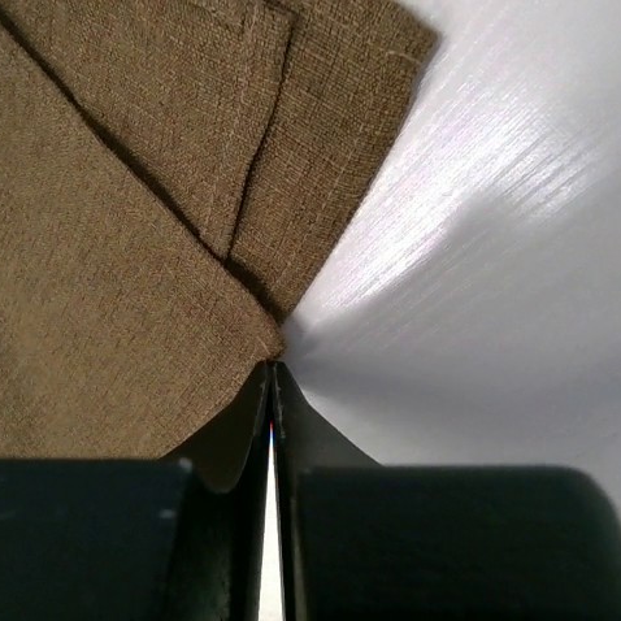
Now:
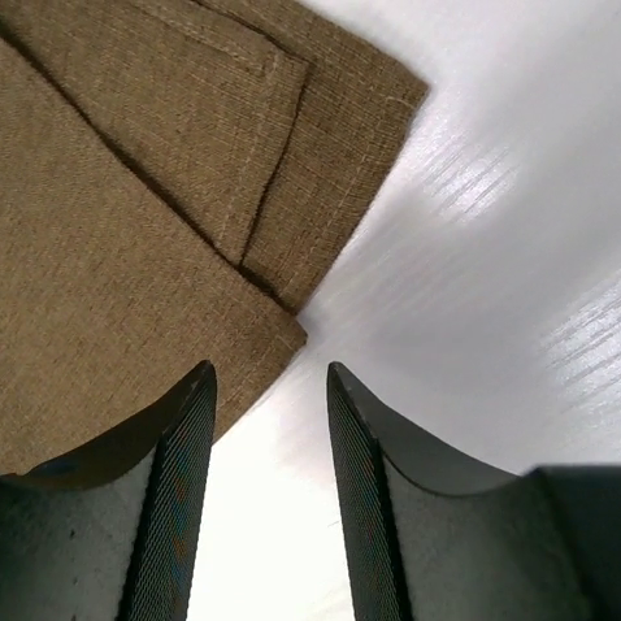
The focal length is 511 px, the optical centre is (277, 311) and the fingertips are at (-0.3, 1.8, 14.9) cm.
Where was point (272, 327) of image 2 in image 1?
[257, 325]
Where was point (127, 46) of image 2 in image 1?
[108, 8]
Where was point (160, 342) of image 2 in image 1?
[148, 337]
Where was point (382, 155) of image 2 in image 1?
[383, 123]
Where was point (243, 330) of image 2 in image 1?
[230, 326]
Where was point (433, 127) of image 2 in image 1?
[444, 86]
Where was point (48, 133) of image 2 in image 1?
[32, 112]
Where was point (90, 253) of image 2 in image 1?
[78, 241]
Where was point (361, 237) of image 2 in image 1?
[364, 220]
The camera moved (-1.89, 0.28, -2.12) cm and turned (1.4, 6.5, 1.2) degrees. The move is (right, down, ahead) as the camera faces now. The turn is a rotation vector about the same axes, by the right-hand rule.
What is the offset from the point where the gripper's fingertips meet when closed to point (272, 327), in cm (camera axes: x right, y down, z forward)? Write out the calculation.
Match in image 1: (257, 325)
Lens distortion: small
Corrected for the turn = (257, 325) rotated by (-1.4, -6.5, -1.2) degrees = (199, 339)
Parallax in x = 199 − 272 = -73 px
Pixels from centre = 199 − 277 = -78 px
Depth = (focal length × move right − pixels from centre × move ahead) ÷ parallax = (511 × (-1.89) − (-78) × (-2.12)) ÷ (-73) = (-965.79 − 165.36) ÷ (-73) = -1131.15 ÷ (-73) = 15.5 cm
Right of the camera = (x − centre x) × depth ÷ focal length = (272 − 277) × 15.5 ÷ 511 = -0.2 cm
Down from the camera = (y − centre y) × depth ÷ focal length = (327 − 311) × 15.5 ÷ 511 = 0.5 cm
Offset = (right, down, depth) − fingertips = (-0.2, 0.5, 15.5) − (-0.3, 1.8, 14.9) = (0.1, -1.3, 0.6) cm
Is that point where the fingertips would close? maybe
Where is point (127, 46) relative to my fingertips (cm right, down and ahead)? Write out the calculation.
Match in image 1: (108, 8)
Lens distortion: small
Corrected for the turn = (108, 8) rotated by (-1.4, -6.5, -1.2) degrees = (37, 16)
Parallax in x = 37 − 127 = -90 px
Pixels from centre = 37 − 277 = -240 px
Depth = (focal length × move right − pixels from centre × move ahead) ÷ parallax = (511 × (-1.89) − (-240) × (-2.12)) ÷ (-90) = (-965.79 − 508.8) ÷ (-90) = -1474.59 ÷ (-90) = 16.4 cm
Right of the camera = (x − centre x) × depth ÷ focal length = (127 − 277) × 16.4 ÷ 511 = -4.8 cm
Down from the camera = (y − centre y) × depth ÷ focal length = (46 − 311) × 16.4 ÷ 511 = -8.5 cm
Offset = (right, down, depth) − fingertips = (-4.8, -8.5, 16.4) − (-0.3, 1.8, 14.9) = (-4.5, -10.3, 1.5) cm
Is that point where the fingertips would close? no
